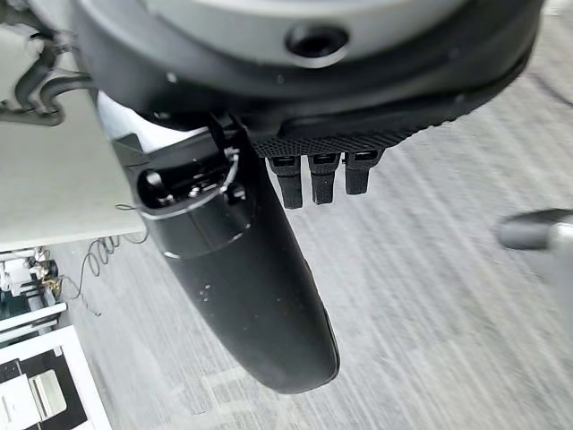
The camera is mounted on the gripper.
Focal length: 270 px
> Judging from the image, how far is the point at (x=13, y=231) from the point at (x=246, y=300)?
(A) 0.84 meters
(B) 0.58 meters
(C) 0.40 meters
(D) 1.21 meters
(D) 1.21 meters
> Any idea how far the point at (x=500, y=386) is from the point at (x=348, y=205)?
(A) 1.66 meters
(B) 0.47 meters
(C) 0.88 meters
(B) 0.47 meters
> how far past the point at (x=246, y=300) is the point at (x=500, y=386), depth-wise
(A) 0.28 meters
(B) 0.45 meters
(B) 0.45 meters
